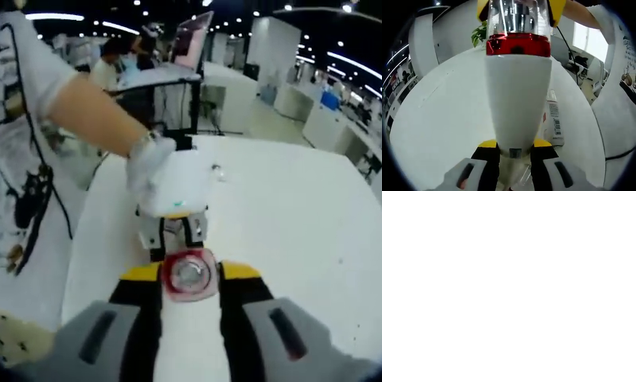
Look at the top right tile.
Of the two, the point at (x=518, y=134) and the tube located at (x=554, y=119), the farther is the tube located at (x=554, y=119).
The estimated distance from the point at (x=518, y=134) to the tube located at (x=554, y=119) is 82mm.
The point at (x=505, y=90) lies at a distance from the point at (x=572, y=151) of about 154mm.
Relative to the camera, the point at (x=505, y=90) sits at a depth of 44mm.
